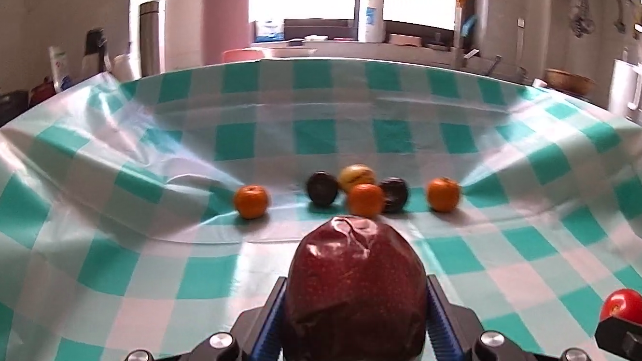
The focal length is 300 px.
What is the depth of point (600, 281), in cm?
24.0
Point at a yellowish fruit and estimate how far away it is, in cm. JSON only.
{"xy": [356, 175], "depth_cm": 34.4}
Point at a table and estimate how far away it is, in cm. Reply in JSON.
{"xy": [529, 258], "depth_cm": 27.7}
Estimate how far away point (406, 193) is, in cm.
34.6
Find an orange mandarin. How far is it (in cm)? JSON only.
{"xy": [364, 198], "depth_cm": 31.7}
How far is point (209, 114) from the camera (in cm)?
37.8
